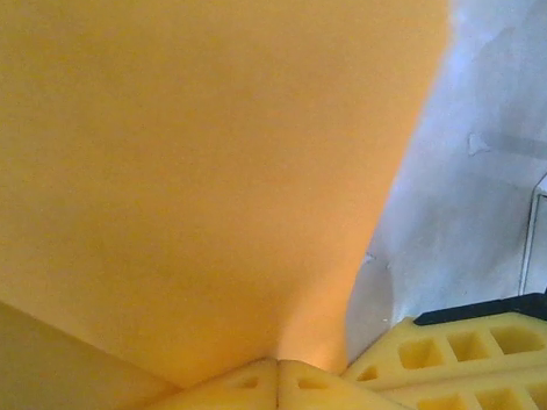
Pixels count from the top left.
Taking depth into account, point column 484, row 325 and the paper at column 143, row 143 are 4.0 inches apart.
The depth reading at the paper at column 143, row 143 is 2.3 inches.
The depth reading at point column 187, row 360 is 3.1 inches.
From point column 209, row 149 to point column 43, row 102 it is 0.9 inches.
